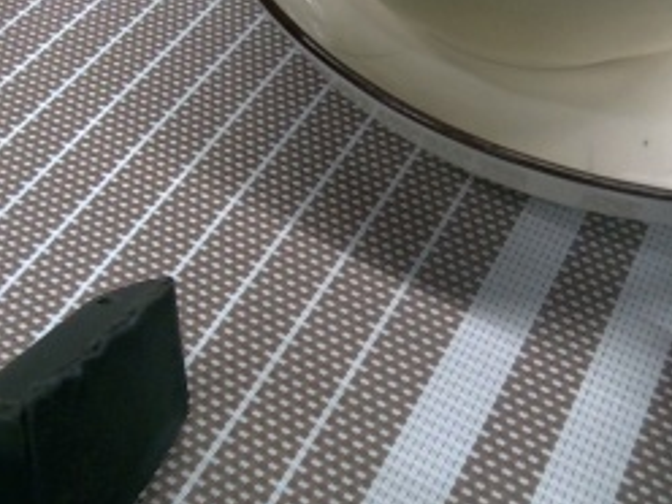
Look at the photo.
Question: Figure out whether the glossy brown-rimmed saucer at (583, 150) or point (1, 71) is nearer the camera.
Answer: The glossy brown-rimmed saucer at (583, 150)

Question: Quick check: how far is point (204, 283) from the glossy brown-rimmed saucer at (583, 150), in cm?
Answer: 7.4 cm

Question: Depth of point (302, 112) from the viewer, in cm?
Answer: 12.8 cm

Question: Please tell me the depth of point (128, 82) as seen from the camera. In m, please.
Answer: 0.136 m

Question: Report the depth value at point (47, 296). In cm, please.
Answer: 11.2 cm

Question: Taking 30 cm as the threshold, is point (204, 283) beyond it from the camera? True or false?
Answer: False

